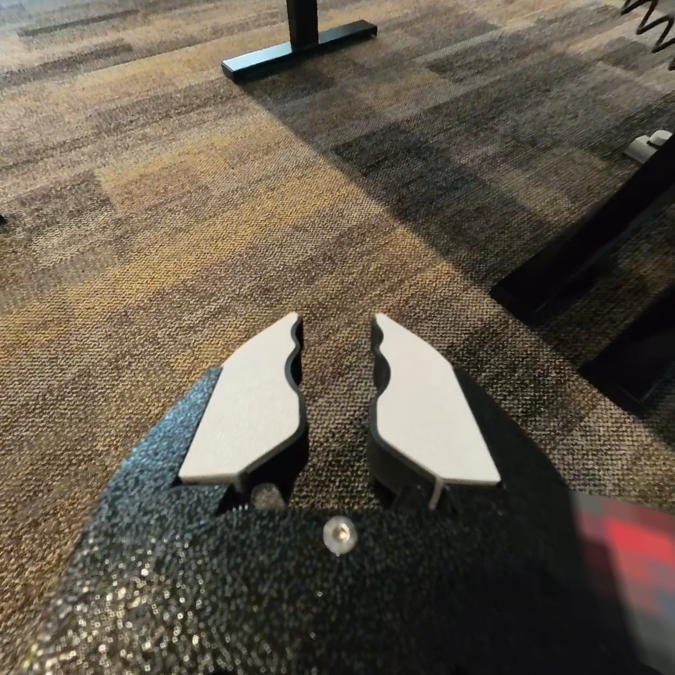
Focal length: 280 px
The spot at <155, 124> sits 0.749m from the camera.
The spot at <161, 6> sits 1.131m from the camera.
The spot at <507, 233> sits 0.581m from the camera.
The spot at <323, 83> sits 0.858m from the camera.
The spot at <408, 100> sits 0.817m from the camera.
